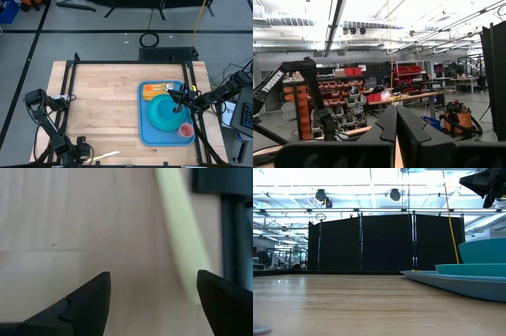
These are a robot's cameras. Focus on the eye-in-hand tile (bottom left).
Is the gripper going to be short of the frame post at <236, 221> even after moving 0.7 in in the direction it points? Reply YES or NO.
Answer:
YES
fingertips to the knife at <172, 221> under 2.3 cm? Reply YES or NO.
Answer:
NO
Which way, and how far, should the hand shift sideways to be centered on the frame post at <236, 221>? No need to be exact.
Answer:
6 cm to the right.
